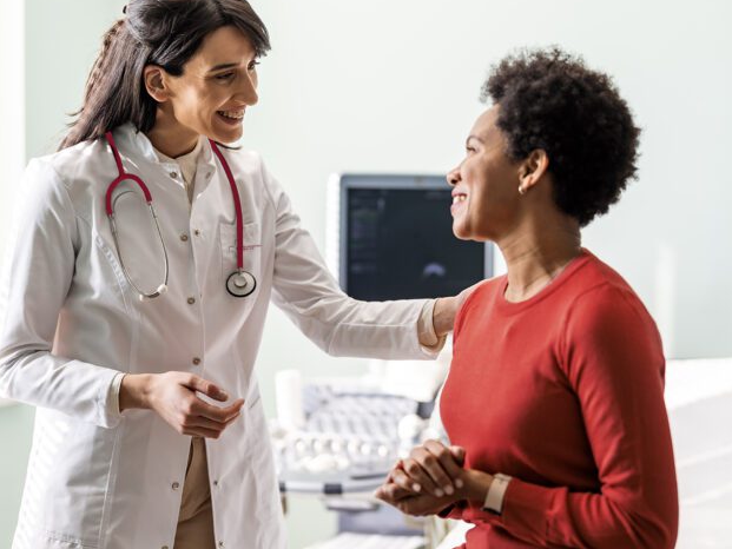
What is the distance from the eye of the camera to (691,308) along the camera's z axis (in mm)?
2682

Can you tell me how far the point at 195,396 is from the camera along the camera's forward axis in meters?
1.35

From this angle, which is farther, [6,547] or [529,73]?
[6,547]

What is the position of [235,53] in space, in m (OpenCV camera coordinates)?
(-0.19, -0.32, 1.57)

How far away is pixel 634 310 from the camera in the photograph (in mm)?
1244

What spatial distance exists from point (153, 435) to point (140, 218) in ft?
1.01

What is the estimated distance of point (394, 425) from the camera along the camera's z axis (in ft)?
8.25

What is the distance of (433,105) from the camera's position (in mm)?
2961

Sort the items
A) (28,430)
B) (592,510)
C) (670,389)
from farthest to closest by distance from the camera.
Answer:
(28,430), (670,389), (592,510)

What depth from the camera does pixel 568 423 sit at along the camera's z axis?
1260 millimetres

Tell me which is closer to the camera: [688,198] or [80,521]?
[80,521]

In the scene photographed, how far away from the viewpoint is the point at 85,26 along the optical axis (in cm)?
301

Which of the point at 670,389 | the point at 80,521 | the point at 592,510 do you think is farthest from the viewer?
the point at 670,389

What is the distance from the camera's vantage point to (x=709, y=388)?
2.35 meters

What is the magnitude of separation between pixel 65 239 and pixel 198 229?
0.19m

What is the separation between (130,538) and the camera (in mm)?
1504

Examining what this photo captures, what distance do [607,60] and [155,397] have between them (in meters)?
1.78

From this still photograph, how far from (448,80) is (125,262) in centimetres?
160

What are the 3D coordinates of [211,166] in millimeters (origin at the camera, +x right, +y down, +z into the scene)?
(-232, -162, 1653)

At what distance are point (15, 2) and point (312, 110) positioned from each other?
823mm

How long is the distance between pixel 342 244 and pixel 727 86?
103 centimetres

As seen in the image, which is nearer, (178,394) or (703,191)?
(178,394)

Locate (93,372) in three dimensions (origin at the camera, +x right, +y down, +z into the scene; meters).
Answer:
(-0.36, 0.13, 1.45)
